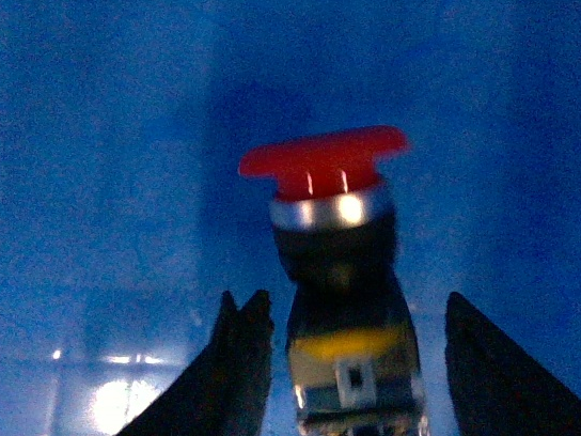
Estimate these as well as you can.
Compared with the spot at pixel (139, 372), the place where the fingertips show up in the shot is higher.
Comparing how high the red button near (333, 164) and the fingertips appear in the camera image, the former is higher.
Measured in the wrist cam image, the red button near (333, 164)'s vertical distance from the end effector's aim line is 31 mm up.
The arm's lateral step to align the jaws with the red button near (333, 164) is 6 mm left.
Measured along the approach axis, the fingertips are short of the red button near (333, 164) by 11 mm.
